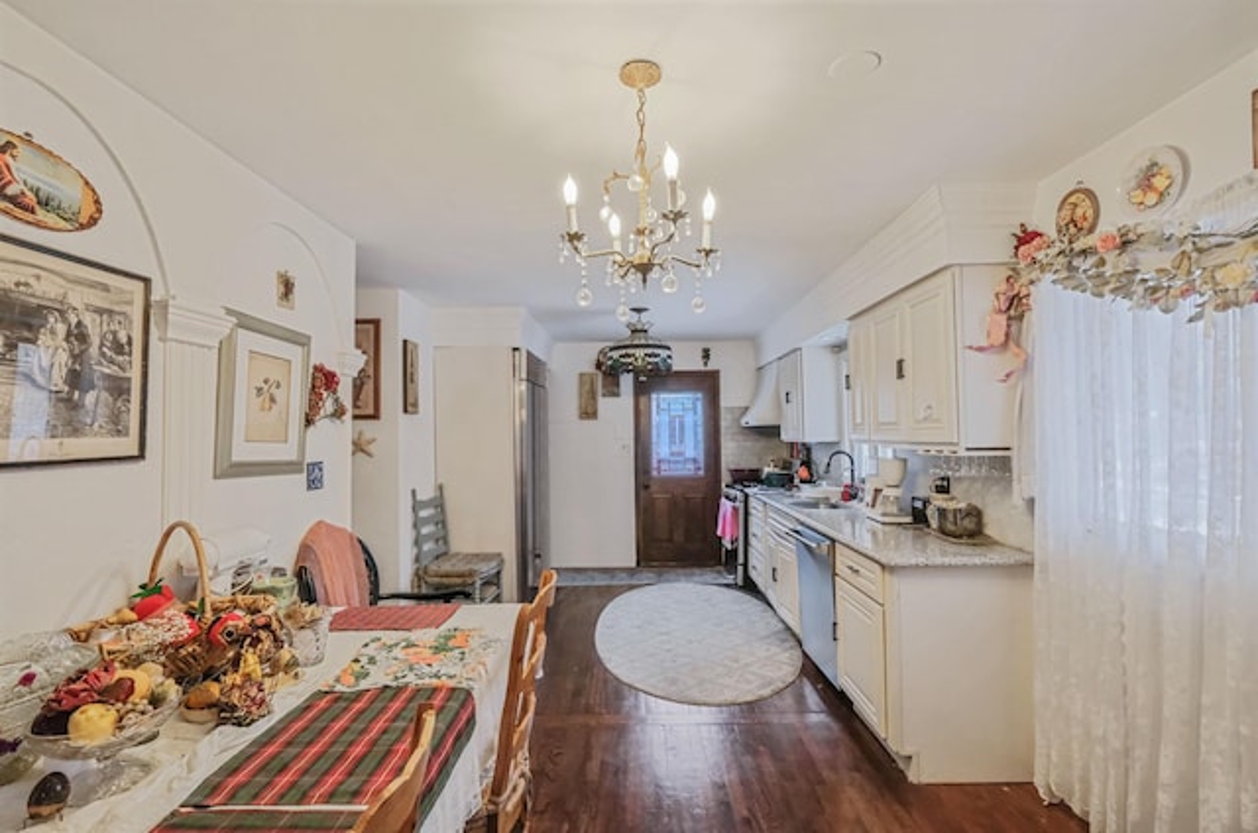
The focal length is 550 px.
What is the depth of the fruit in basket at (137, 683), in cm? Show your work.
Edges: (113, 682), (153, 682)
True size: about 7.3 cm
Size in the image = 153 - 113 = 40 px
Distance = focal length * true size / size in the image = 550 * 7.3 / 40 = 100.4 cm
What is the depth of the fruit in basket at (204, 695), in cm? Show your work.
Edges: (184, 696), (220, 696)
True size: about 7.5 cm
Size in the image = 220 - 184 = 36 px
Distance = focal length * true size / size in the image = 550 * 7.5 / 36 = 114.6 cm
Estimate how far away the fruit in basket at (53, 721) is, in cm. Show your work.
Edges: (32, 723), (68, 723)
True size: about 6.1 cm
Size in the image = 68 - 32 = 36 px
Distance = focal length * true size / size in the image = 550 * 6.1 / 36 = 93.2 cm
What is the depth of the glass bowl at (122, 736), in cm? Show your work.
Edges: (25, 745), (178, 707)
True size: about 26.5 cm
Size in the image = sqrt((178 - 25)^2 + (745 - 707)^2) = 158 px
Distance = focal length * true size / size in the image = 550 * 26.5 / 158 = 92.2 cm
